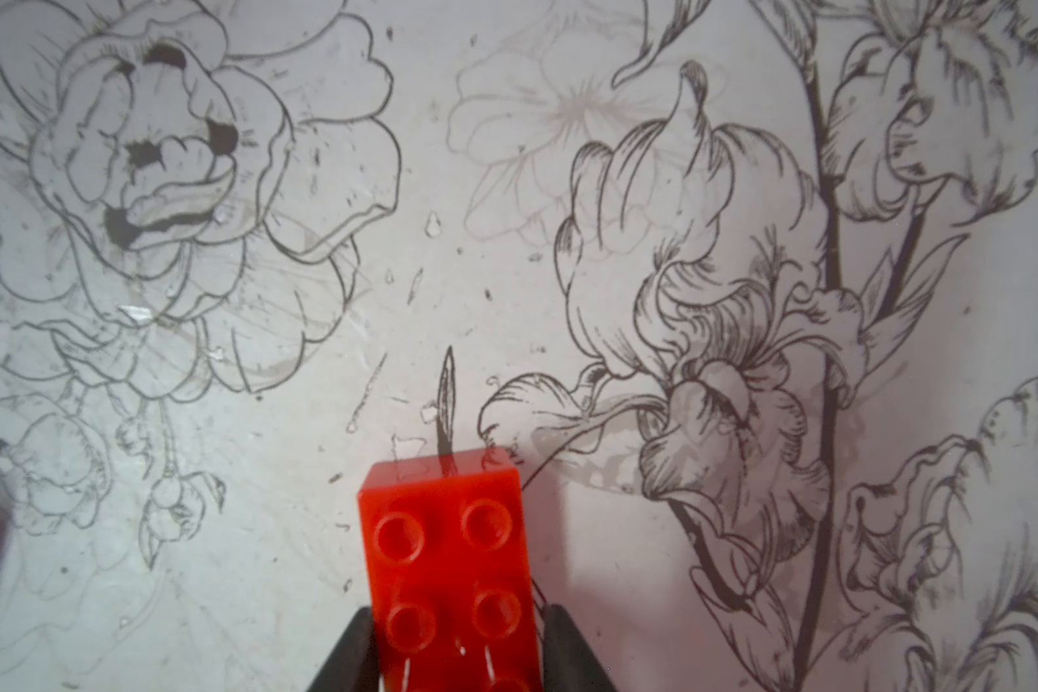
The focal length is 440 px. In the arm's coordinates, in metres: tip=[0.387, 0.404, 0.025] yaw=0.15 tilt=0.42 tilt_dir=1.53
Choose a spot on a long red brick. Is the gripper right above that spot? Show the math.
Long red brick: pixel (447, 575)
Spot straight below the gripper: (463, 633)
Gap right in the picture ~ -0.004 m
Gap up in the picture ~ 0.018 m
Picture right, in the arm's axes = (cos(yaw), sin(yaw)) = (cos(0.15), sin(0.15)) = (0.989, 0.149)
Picture up, in the arm's axes = (-sin(yaw), cos(yaw)) = (-0.149, 0.989)
Move = gap right * picture right + gap up * picture up = -0.004 * (0.989, 0.149) + 0.018 * (-0.149, 0.989) = (-0.007, 0.017) m
New position = tip + move = (0.387, 0.404) + (-0.007, 0.017) = (0.380, 0.421) m
Distance to move = sqrt((-0.007)**2 + 0.017**2) = 0.018 m
Lined up (within 0.02 m)? 0.018 < 0.02, so yes
